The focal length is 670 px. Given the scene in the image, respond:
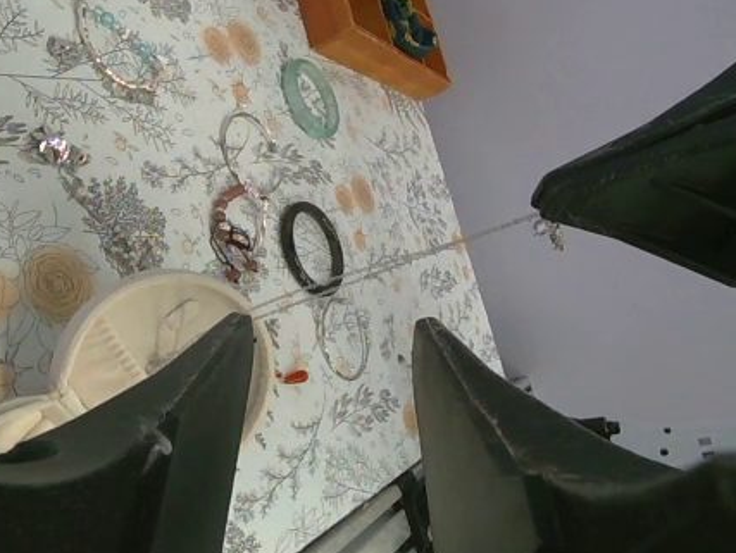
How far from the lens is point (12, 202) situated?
1.016 feet

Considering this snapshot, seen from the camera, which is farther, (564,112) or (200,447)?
(564,112)

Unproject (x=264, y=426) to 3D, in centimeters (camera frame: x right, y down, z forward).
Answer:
(-6.5, 9.4, 42.4)

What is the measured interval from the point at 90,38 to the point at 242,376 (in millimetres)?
320

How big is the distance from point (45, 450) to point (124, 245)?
12.18 inches

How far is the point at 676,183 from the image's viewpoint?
222 mm

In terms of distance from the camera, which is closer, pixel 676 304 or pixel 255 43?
pixel 255 43

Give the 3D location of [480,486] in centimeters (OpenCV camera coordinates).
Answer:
(1.4, 2.6, 8.4)

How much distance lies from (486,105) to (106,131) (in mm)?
622

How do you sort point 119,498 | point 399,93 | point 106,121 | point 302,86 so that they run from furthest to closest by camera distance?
point 399,93 → point 302,86 → point 106,121 → point 119,498

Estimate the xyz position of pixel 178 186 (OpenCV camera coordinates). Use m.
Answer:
(-0.119, -0.056, 0.415)

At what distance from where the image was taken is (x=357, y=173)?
641mm

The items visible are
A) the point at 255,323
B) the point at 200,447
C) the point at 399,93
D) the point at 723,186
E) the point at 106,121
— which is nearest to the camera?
the point at 200,447

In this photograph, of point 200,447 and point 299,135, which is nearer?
point 200,447

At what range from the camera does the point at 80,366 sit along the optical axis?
0.283 m

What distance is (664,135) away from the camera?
21.6 cm

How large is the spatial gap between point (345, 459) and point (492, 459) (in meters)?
0.431

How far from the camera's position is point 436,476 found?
0.116m

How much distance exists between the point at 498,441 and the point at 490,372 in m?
0.028

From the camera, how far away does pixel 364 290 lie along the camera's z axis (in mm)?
589

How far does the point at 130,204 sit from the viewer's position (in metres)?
0.375

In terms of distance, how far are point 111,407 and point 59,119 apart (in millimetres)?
303

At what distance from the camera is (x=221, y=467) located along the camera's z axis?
0.389 feet
